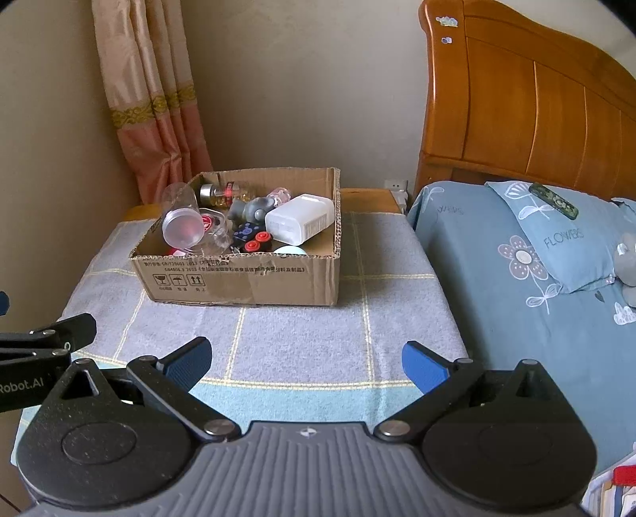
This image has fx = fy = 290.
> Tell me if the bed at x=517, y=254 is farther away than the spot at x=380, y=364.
Yep
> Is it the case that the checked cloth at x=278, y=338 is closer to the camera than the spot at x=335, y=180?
Yep
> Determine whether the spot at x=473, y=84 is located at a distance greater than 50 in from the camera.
Nope
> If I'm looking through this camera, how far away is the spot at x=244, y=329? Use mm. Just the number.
327
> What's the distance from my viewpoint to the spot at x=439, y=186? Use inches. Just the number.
31.6
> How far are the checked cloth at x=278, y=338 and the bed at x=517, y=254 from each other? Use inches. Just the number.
23.1
